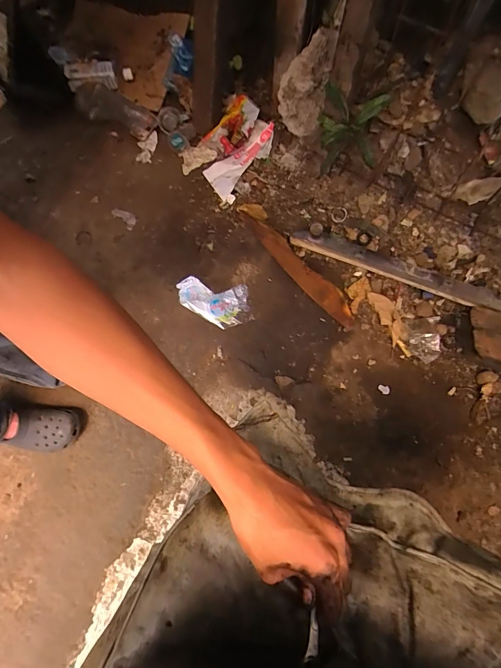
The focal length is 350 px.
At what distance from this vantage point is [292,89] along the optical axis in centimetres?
86.7

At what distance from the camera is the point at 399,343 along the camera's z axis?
34.99 inches

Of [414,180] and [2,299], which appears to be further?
[414,180]

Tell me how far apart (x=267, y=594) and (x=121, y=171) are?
3.696 feet

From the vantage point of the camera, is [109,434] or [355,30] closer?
[355,30]

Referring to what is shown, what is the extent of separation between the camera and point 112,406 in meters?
0.272

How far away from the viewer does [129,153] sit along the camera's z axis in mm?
1073

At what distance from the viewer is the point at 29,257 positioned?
0.234 meters

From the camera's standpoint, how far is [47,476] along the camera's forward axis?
834 millimetres

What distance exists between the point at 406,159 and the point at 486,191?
0.658 ft

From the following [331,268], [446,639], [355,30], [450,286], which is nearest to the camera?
[446,639]

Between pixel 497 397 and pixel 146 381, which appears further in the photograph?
pixel 497 397

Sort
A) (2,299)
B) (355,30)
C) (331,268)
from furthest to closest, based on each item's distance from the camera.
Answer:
(331,268)
(355,30)
(2,299)

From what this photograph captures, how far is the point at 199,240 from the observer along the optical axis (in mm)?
972

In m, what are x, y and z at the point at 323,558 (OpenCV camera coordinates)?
(0.054, 0.164, 0.253)

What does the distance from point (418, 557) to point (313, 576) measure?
0.125m

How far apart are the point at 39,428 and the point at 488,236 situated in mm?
1176

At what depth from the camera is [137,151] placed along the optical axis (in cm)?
107.8

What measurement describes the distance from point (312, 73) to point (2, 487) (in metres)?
1.236

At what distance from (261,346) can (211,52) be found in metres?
0.808

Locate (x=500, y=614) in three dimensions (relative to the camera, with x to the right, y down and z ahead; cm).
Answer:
(20.9, 23.4, 28.9)

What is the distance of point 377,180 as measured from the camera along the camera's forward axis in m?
0.908

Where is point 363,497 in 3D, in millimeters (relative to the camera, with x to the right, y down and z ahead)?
(122, 176, 372)
